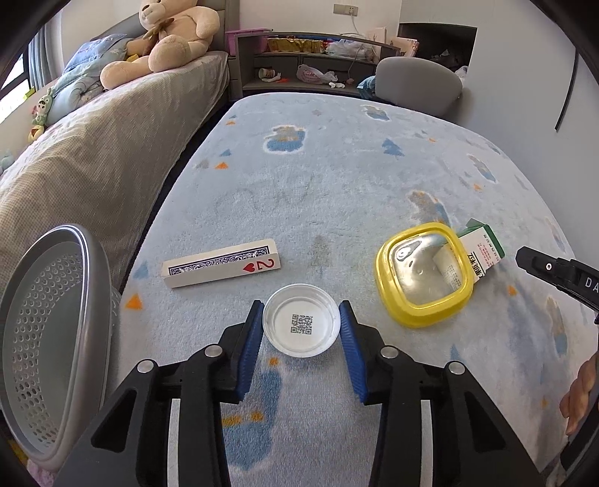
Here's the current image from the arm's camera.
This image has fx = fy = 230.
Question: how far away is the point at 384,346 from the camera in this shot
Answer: roughly 81 mm

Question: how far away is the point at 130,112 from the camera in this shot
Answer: roughly 456 mm

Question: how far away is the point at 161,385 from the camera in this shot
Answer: roughly 62 mm

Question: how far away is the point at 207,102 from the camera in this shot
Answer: roughly 937 mm

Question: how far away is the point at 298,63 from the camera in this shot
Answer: roughly 1035 mm

